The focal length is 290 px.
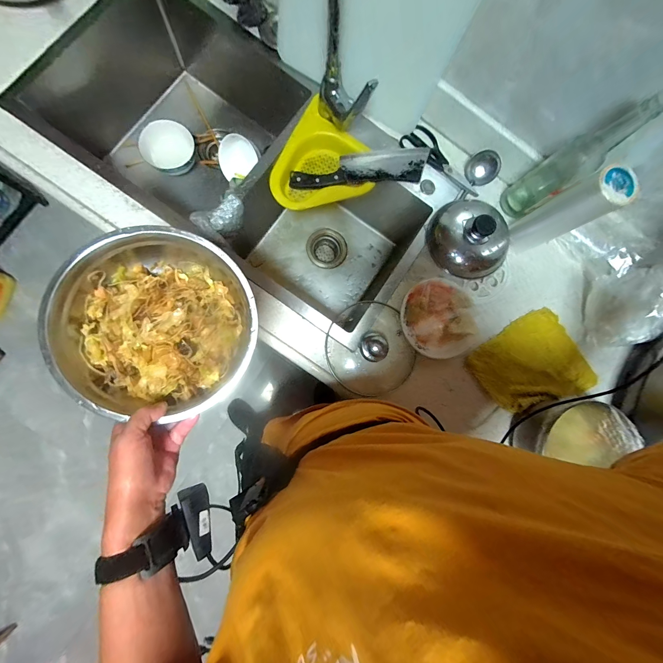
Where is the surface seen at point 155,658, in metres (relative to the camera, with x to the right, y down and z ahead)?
(-0.145, 0.268, 0.241)

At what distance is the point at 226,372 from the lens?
384 millimetres

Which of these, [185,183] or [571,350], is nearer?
[571,350]

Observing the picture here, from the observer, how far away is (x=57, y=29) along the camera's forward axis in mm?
571

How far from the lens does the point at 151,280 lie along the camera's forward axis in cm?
36.4

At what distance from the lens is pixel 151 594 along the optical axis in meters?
0.26

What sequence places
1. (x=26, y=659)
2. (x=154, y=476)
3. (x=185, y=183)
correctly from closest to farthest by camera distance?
(x=154, y=476) < (x=185, y=183) < (x=26, y=659)

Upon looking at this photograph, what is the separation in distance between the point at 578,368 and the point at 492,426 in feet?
0.81

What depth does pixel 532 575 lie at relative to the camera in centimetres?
16.3

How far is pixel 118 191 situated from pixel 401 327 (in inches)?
23.42

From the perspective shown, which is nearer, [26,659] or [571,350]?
[571,350]

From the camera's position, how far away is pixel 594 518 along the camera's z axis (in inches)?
7.47

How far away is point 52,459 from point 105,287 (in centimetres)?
138.0

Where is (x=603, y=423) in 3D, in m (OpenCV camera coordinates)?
(0.478, 0.161, 0.517)

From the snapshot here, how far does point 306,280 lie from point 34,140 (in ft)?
1.92

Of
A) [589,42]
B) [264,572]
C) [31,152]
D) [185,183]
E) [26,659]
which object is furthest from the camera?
[26,659]

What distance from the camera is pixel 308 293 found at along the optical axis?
798 millimetres

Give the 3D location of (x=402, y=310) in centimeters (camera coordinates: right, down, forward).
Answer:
(14.2, -4.2, 59.1)

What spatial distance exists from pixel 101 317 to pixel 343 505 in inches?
13.82

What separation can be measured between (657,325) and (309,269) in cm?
76.8

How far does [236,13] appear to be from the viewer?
616 millimetres

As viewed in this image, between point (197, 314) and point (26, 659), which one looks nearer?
point (197, 314)

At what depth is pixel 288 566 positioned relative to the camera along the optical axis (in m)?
0.19
